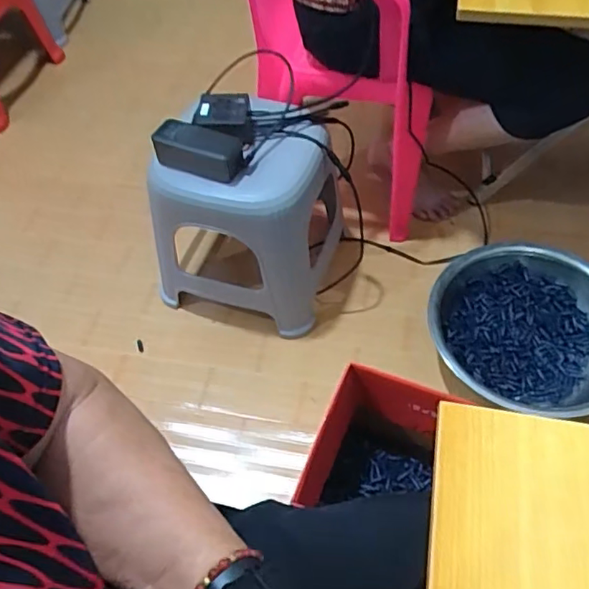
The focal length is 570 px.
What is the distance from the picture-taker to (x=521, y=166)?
1103 mm

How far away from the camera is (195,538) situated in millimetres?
306

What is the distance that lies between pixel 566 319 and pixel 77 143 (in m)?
1.198

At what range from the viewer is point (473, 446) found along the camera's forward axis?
0.401 m

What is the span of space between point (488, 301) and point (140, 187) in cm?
81.0

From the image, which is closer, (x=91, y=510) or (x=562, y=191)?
(x=91, y=510)

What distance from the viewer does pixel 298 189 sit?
85.4cm

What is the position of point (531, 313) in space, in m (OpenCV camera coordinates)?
(0.428, 0.034, 1.021)

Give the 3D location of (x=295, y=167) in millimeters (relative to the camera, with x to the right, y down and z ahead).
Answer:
(2, -198, 888)

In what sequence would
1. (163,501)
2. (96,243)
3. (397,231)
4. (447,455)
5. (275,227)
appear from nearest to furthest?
(163,501) → (447,455) → (275,227) → (397,231) → (96,243)

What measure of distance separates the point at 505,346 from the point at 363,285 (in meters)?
0.283

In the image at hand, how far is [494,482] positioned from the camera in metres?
0.383

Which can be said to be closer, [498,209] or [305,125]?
[305,125]

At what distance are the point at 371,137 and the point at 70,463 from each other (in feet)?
3.418

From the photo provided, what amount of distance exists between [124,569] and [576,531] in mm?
277

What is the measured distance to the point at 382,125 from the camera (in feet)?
3.882

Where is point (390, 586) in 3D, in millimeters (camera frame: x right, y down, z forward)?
(65, 199, 385)

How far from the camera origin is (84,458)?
0.325 meters

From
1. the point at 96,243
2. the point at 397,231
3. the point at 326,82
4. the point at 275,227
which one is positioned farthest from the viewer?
the point at 96,243

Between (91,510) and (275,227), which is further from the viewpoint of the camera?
(275,227)

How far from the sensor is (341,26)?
3.014ft

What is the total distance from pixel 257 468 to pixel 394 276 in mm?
461

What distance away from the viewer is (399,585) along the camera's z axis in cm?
38.5
